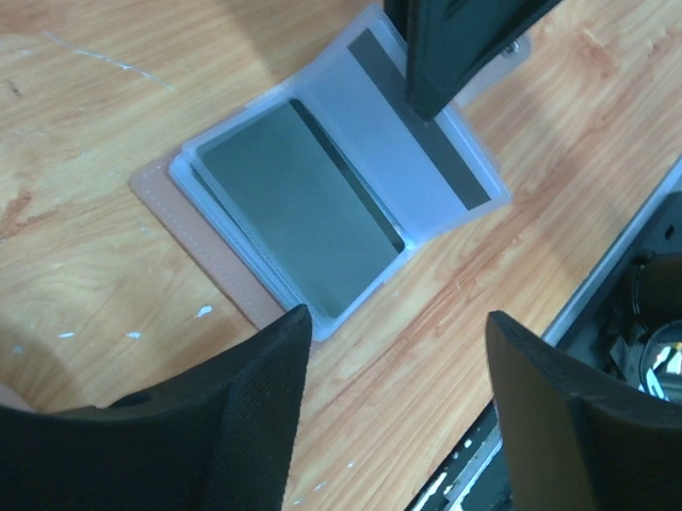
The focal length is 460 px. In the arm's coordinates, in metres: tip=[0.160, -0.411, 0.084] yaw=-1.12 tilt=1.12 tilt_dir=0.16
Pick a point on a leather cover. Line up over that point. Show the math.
Leather cover: pixel (156, 191)
Where the gripper would land: (329, 321)
Offset right in the picture ≈ -0.072 m
Offset up in the picture ≈ 0.048 m
Picture right, in the arm's axes = (cos(yaw), sin(yaw)) = (cos(-1.12), sin(-1.12)) = (0.436, -0.900)
Picture up, in the arm's axes = (-sin(yaw), cos(yaw)) = (0.900, 0.436)
Move = offset right × picture right + offset up × picture up = -0.072 × (0.436, -0.900) + 0.048 × (0.900, 0.436) = (0.012, 0.086) m
New position = tip + move = (0.160, -0.411) + (0.012, 0.086) = (0.172, -0.325) m
Length of the move = √(0.012² + 0.086²) = 0.087 m
Lined up before the move (within 0.02 m)? 0.087 ≥ 0.02, so no
